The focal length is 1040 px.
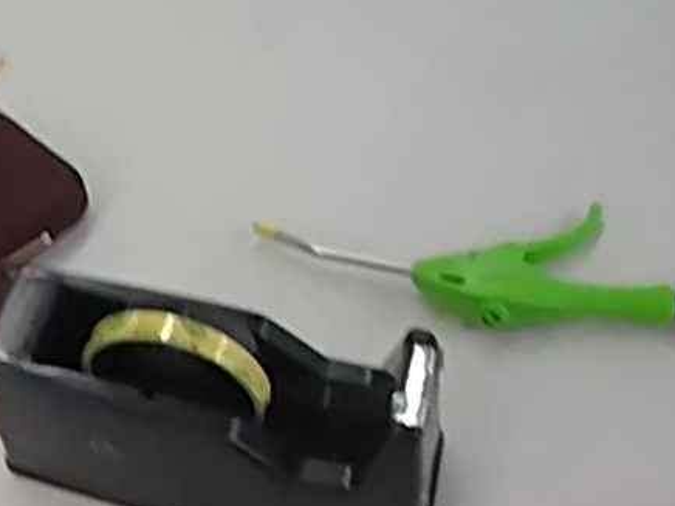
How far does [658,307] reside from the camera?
540 millimetres

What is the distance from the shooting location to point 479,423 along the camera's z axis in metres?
0.50

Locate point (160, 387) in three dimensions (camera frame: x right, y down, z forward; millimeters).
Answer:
(-75, 57, 432)

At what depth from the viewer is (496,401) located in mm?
513

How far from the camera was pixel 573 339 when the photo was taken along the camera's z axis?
536 mm

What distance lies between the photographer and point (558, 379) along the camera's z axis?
1.722 feet

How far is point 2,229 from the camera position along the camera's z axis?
22.43 inches

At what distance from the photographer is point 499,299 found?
53.4 cm

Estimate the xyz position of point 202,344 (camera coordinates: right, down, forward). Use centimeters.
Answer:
(-5.6, 3.8, 42.1)

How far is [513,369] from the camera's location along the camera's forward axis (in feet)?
1.71

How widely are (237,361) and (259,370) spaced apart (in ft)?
0.04

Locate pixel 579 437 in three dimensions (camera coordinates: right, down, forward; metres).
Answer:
(0.114, 0.088, 0.511)

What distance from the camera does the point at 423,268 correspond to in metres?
0.55
